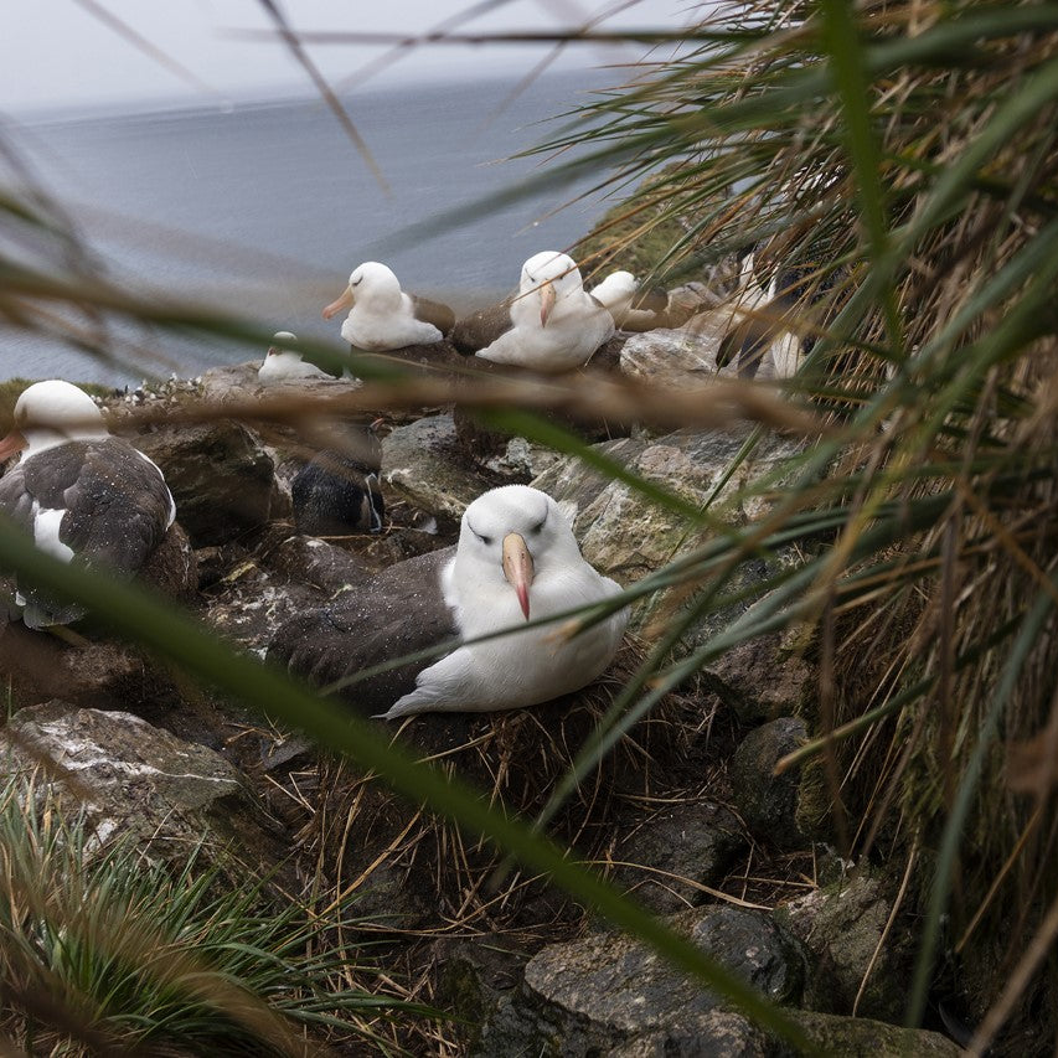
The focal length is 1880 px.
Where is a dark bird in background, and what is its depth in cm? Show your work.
Pixel: (77, 491)
Endpoints: (51, 380), (83, 615)
Size in the image = √((83 - 51)² + (615 - 380)²) = 237 px
Actual size ≈ 37.6 cm
Distance = focal length × actual size / size in the image = 1880 × 37.6 / 237 = 298.3 cm
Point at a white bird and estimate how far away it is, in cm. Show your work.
Pixel: (466, 609)
Endpoints: (289, 666), (613, 581)
Size in the image = √((613 - 289)² + (666 - 581)²) = 335 px
Actual size ≈ 41.3 cm
Distance = focal length × actual size / size in the image = 1880 × 41.3 / 335 = 231.8 cm
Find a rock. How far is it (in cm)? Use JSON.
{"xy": [128, 782], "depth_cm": 231.5}
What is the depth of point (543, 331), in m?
3.799
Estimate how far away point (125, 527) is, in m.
2.909
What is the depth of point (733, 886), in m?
2.184
